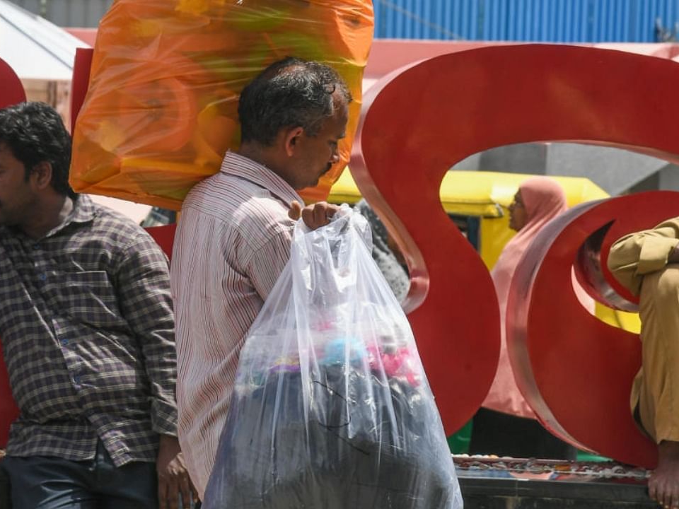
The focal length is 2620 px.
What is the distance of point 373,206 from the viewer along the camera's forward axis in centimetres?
911

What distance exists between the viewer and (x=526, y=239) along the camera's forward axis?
510 inches

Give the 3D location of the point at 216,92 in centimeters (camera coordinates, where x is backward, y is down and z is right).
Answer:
(-664, -41, -31)

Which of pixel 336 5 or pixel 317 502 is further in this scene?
pixel 336 5

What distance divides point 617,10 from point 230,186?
22.2 metres

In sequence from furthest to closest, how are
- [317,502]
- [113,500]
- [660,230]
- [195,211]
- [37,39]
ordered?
[37,39] > [660,230] > [113,500] > [195,211] > [317,502]

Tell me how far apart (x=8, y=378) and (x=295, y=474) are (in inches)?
160

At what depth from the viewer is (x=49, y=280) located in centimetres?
792

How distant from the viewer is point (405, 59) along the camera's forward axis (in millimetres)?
22747

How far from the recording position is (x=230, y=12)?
6.79 metres

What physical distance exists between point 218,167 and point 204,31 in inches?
19.6

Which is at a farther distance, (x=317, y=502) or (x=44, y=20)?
(x=44, y=20)

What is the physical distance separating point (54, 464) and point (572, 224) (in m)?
2.34

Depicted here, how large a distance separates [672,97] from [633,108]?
14 centimetres

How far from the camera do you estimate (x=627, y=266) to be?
881cm

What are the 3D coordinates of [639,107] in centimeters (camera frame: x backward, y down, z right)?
(-920, -52, 105)

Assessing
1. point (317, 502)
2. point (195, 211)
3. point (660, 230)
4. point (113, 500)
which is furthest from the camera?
point (660, 230)

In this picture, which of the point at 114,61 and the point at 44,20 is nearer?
the point at 114,61

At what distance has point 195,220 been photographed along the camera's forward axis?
591 centimetres

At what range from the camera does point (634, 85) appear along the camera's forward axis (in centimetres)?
920

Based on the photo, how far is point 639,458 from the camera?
9144 mm

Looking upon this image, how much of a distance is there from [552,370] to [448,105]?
98cm

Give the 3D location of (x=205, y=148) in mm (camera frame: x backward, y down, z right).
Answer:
(-6390, -260, -328)
